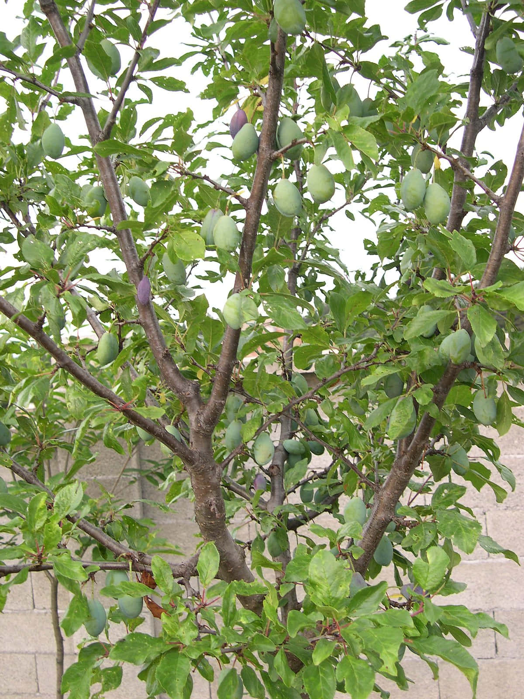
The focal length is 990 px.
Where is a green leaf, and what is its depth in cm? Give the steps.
Pixel: (328, 579)
Opposite edges: (321, 551), (335, 607)
Span in pixels = √((335 − 321)² + (607 − 551)²) = 58 px
Physical span ≈ 6.4 cm
Distance from the camera = focal length × physical span / span in pixels = 990 × 6.4 / 58 = 109.2 cm
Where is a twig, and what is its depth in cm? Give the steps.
Pixel: (99, 538)
Opposite edges: (11, 469), (190, 576)
Span in pixels = √((190 − 11)² + (576 − 469)²) = 209 px
Physical span ≈ 29.6 cm
Distance from the camera = focal length × physical span / span in pixels = 990 × 29.6 / 209 = 140.2 cm
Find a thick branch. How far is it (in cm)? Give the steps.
Pixel: (248, 231)
Opposite edges: (209, 430), (284, 36)
Span in pixels = √((284 − 209)² + (430 − 36)²) = 401 px
Physical span ≈ 49.7 cm
Distance from the camera = focal length × physical span / span in pixels = 990 × 49.7 / 401 = 122.7 cm
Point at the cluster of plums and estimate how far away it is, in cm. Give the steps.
Pixel: (284, 140)
Opposite edges: (233, 115), (323, 202)
Span in pixels = √((323 − 233)² + (202 − 115)²) = 125 px
Physical span ≈ 15.5 cm
Distance from the camera = focal length × physical span / span in pixels = 990 × 15.5 / 125 = 122.8 cm
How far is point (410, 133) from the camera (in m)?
1.218
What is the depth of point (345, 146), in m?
1.067
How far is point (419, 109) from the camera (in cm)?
119.0
